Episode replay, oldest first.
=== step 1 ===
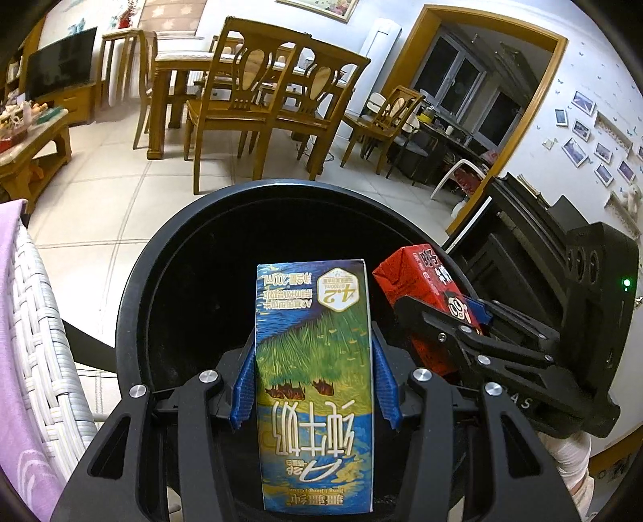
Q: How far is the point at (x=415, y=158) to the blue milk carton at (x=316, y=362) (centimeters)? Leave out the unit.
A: 335
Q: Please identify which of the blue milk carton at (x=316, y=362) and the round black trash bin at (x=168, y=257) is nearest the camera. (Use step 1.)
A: blue milk carton
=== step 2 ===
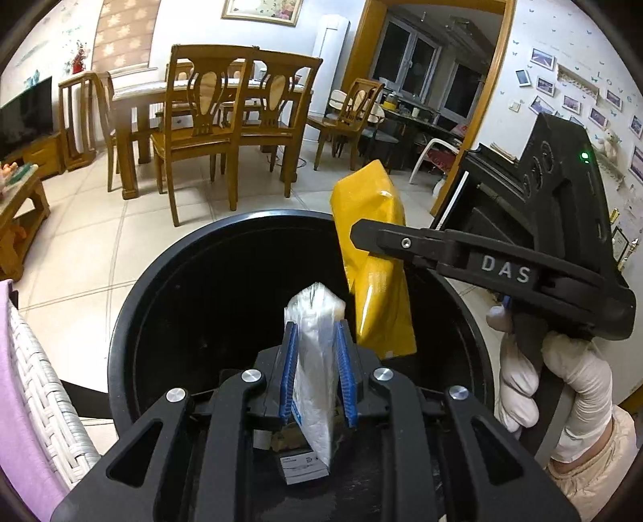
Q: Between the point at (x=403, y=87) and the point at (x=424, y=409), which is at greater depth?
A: point at (x=403, y=87)
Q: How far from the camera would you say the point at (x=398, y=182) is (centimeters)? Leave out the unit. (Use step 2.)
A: 292
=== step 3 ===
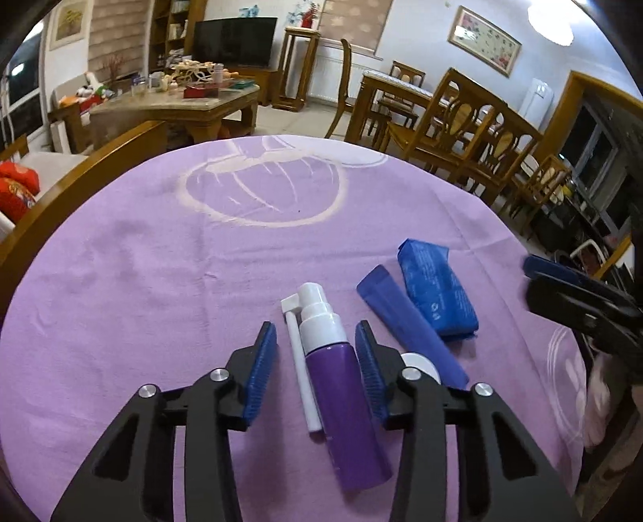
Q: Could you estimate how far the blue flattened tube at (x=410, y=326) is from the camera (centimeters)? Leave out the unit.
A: 14
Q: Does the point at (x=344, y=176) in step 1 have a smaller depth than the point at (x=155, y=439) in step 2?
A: nope
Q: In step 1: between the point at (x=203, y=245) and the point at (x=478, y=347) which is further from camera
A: point at (x=203, y=245)
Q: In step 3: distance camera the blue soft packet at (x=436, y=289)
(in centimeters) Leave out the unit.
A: 15
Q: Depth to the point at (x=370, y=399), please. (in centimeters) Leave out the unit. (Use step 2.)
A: 7
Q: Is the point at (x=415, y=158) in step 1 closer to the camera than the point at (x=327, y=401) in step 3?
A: nope
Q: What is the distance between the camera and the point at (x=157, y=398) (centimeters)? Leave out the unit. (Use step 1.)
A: 6
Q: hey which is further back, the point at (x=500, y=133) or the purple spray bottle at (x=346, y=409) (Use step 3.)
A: point at (x=500, y=133)
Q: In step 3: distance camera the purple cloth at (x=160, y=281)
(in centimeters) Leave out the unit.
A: 13
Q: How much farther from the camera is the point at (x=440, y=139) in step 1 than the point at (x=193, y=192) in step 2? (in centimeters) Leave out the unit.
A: 104
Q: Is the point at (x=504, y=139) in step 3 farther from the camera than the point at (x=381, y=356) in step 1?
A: yep
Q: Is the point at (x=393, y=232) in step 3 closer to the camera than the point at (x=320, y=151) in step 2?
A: yep
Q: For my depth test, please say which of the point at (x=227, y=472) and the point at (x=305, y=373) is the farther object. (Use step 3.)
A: point at (x=305, y=373)
